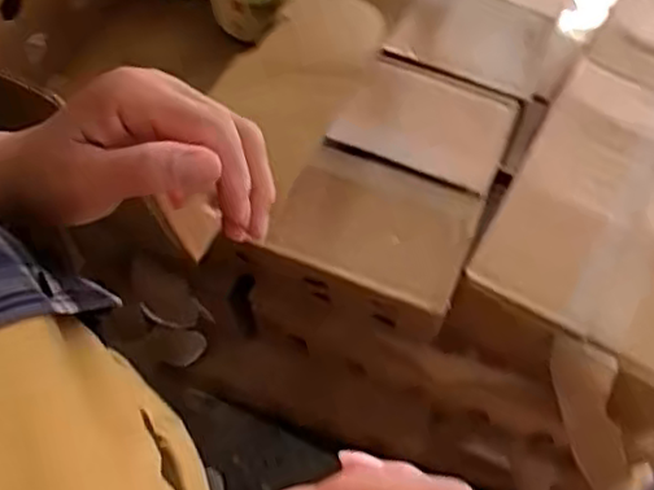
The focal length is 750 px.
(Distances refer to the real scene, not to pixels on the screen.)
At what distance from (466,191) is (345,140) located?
13.1 centimetres

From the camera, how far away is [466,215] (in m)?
0.71

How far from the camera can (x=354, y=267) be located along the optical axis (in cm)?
70.8

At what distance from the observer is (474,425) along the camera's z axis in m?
0.86

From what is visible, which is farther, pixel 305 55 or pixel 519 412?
pixel 519 412

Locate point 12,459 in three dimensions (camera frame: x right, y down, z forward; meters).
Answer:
(-0.105, 0.071, 0.266)

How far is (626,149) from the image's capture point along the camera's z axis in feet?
2.48

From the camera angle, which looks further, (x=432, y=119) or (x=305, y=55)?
(x=432, y=119)

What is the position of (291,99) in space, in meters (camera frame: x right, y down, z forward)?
(-0.027, -0.113, 0.574)

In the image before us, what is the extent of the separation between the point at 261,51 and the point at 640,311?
0.39m

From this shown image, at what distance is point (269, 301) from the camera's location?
34.27 inches

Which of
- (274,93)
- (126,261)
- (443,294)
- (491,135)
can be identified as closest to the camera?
(274,93)

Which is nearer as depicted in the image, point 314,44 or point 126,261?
point 314,44

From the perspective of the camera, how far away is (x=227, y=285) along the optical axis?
0.85m

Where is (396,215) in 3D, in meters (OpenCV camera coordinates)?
(0.068, -0.029, 0.723)

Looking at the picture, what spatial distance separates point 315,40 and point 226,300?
380mm

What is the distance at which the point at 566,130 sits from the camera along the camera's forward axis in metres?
0.76

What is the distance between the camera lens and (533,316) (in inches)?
26.82

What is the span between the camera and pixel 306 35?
0.59m

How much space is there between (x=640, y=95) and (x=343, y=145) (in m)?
0.33

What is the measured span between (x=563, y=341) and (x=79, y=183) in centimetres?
48.3

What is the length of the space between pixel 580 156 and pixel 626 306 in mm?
189

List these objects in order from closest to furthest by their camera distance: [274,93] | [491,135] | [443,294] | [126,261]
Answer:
[274,93] < [443,294] < [491,135] < [126,261]
